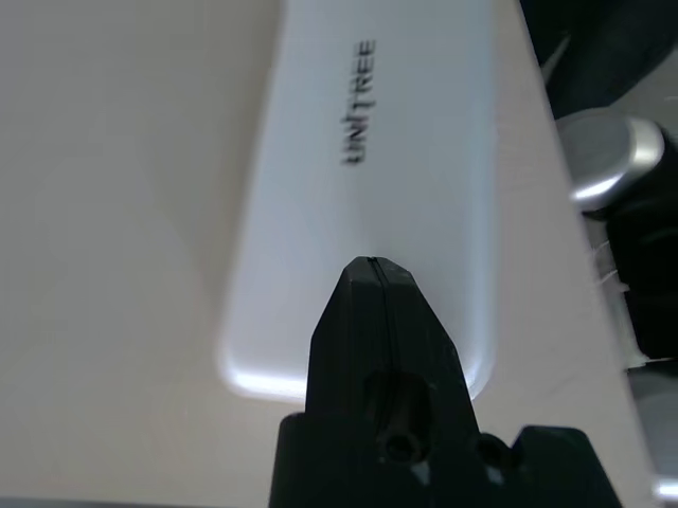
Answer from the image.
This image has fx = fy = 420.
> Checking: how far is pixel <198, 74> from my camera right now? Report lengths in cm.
20.9 cm
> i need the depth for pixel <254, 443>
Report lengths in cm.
15.2 cm
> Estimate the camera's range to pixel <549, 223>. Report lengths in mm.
195 mm
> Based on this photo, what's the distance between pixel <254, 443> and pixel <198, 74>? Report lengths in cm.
17.4 cm
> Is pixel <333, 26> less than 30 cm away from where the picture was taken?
Yep
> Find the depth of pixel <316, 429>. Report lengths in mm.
60 mm
